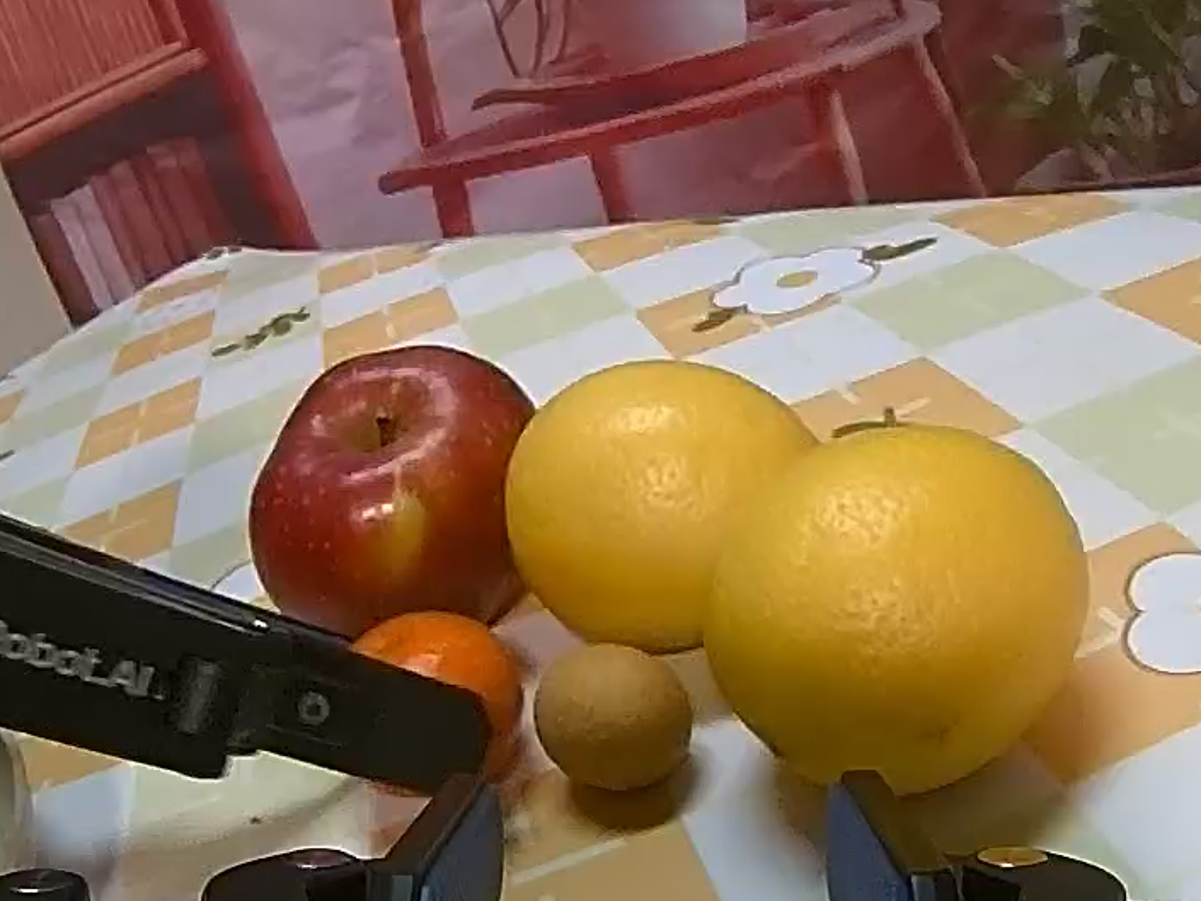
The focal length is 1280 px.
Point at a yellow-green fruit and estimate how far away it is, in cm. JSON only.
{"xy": [903, 585], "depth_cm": 17.0}
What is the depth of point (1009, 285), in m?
0.357
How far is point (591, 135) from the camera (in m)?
0.937
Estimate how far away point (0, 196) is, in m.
1.102
